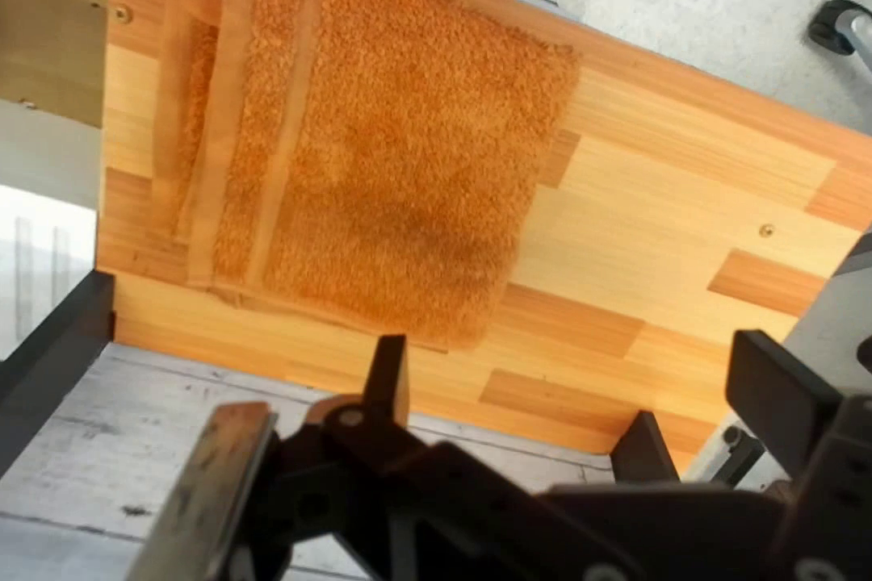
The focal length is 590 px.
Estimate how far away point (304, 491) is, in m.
0.10
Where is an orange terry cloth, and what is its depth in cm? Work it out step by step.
Position in the image: (368, 211)
Edge pixels: (227, 115), (531, 198)
Size in the image = √((531 - 227)² + (198 - 115)²) = 315 px
True size ≈ 15.5 cm
Depth = focal length × true size / size in the image = 590 × 15.5 / 315 = 29.0 cm
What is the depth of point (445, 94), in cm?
28.5
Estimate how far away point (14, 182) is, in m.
0.30
